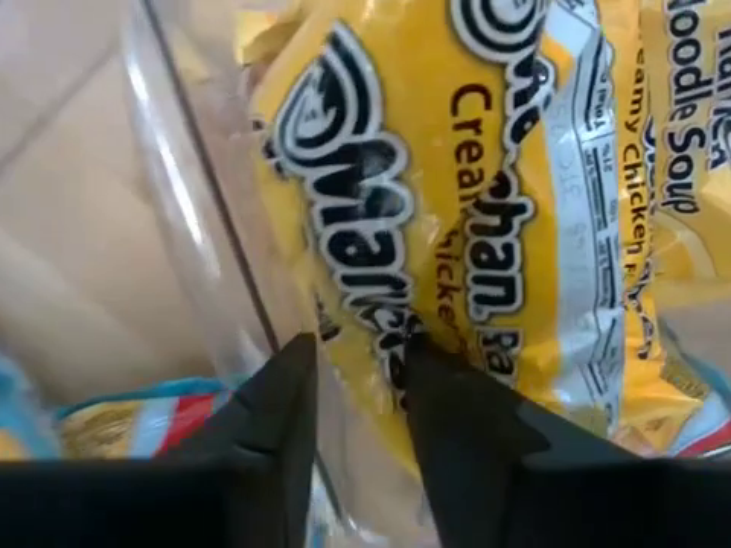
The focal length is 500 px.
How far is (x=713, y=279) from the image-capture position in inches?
5.83

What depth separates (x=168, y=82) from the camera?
183mm

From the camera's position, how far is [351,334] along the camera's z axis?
0.098 meters

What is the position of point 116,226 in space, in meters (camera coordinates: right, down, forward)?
(-0.101, -0.019, 0.192)

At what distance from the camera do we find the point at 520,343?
0.305ft

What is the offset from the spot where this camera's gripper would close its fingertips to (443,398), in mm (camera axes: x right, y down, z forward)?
(11, 1, -28)

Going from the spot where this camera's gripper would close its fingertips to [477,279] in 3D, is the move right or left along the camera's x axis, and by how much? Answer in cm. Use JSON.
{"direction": "right", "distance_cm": 1.8}

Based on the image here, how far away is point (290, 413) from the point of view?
67mm

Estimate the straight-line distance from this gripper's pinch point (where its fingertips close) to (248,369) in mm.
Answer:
115

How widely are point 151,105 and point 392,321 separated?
5.72 inches

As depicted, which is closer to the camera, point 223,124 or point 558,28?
point 558,28

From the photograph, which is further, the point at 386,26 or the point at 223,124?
the point at 223,124

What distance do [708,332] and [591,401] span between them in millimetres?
177

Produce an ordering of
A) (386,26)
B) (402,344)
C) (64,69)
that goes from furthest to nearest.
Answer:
(64,69) > (402,344) > (386,26)

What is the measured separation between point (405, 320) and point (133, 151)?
146 mm

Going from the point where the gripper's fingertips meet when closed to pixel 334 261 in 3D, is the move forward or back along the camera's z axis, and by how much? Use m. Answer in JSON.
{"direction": "back", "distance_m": 0.020}

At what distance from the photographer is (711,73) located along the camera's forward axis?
0.125 meters

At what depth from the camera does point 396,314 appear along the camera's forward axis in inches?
3.73

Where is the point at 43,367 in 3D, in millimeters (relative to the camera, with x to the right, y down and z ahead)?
(-138, 40, 199)

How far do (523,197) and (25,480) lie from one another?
76mm

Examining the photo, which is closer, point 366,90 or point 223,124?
point 366,90

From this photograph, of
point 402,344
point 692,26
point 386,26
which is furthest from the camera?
point 692,26

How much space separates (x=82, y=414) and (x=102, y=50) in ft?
0.457

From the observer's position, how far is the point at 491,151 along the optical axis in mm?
80

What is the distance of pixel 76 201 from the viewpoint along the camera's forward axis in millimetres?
188

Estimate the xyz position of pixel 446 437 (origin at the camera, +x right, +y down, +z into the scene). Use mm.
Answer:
(13, 27, 81)

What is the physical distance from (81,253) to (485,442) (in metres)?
0.184
